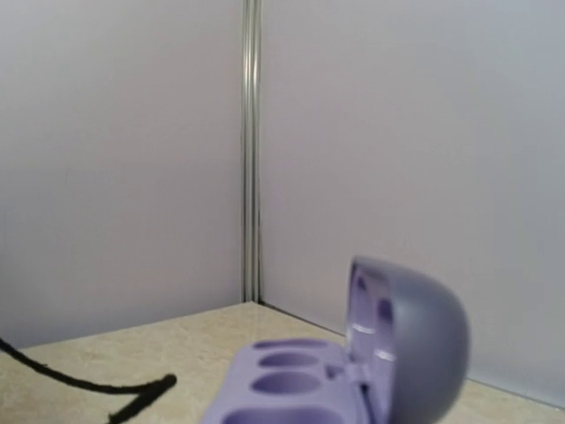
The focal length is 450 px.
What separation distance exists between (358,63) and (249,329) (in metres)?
0.539

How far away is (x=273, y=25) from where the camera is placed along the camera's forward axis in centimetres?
97.0

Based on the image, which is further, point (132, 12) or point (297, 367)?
point (132, 12)

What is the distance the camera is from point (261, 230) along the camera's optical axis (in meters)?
1.054

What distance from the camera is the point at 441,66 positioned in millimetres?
671

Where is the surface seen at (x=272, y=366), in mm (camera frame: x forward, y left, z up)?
(96, 1, -34)

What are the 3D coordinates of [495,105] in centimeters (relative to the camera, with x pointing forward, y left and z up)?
(60.9, -31.7, 15.5)

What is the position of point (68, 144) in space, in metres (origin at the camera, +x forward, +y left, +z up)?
(0.774, 0.383, 0.124)

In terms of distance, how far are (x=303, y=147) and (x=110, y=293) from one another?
48.9 cm

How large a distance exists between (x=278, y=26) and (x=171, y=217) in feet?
1.575

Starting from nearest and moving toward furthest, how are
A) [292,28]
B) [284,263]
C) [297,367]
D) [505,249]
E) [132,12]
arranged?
[297,367] → [505,249] → [132,12] → [292,28] → [284,263]

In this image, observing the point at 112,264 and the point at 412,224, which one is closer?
the point at 412,224

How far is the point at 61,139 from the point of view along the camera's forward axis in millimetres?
764

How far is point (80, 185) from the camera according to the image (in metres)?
0.796

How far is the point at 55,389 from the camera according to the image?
0.571 m

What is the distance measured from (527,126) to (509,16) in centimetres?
16.3

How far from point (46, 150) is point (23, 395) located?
0.420 meters

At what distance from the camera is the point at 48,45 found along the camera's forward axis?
0.728 meters

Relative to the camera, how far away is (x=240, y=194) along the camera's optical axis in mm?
1048

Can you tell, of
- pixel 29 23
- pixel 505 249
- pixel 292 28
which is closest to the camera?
pixel 505 249

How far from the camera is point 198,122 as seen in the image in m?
0.953

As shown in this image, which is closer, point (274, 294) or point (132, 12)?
point (132, 12)

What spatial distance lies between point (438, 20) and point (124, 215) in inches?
26.30
